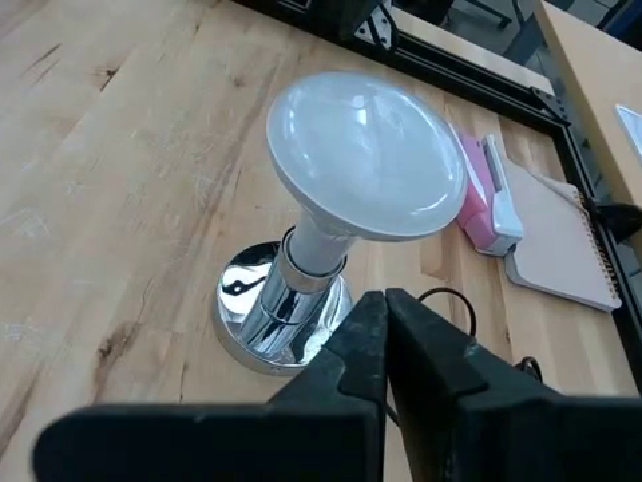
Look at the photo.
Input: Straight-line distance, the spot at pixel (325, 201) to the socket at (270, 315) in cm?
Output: 13.3 cm.
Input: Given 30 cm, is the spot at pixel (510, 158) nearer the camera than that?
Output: No.
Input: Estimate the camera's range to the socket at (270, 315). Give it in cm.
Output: 27.4 cm.
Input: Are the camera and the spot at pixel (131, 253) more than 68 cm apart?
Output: No.
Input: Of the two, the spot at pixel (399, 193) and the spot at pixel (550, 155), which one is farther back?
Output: The spot at pixel (550, 155).
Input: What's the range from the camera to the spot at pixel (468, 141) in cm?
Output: 47.0 cm.
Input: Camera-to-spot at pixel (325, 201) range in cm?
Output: 16.0 cm.
